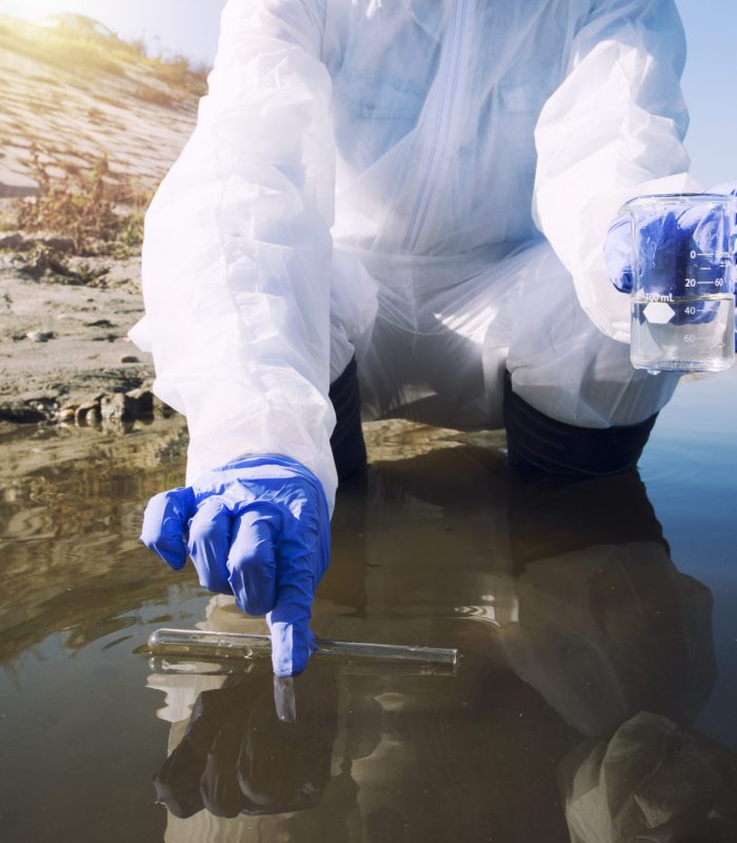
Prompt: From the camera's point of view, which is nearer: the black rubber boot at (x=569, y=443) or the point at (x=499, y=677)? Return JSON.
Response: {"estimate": "point at (x=499, y=677)"}

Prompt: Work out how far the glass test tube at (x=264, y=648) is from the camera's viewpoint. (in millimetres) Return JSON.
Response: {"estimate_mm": 759}

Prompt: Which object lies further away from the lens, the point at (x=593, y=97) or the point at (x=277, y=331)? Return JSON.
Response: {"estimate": "point at (x=593, y=97)"}

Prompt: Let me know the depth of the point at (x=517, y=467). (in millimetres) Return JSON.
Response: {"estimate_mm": 1216}

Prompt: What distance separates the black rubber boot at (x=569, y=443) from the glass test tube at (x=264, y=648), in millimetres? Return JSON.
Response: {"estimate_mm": 461}

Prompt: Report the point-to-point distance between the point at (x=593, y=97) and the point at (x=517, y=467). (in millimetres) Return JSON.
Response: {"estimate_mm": 363}

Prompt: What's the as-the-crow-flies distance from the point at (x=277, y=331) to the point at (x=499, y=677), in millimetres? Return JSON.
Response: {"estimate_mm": 250}

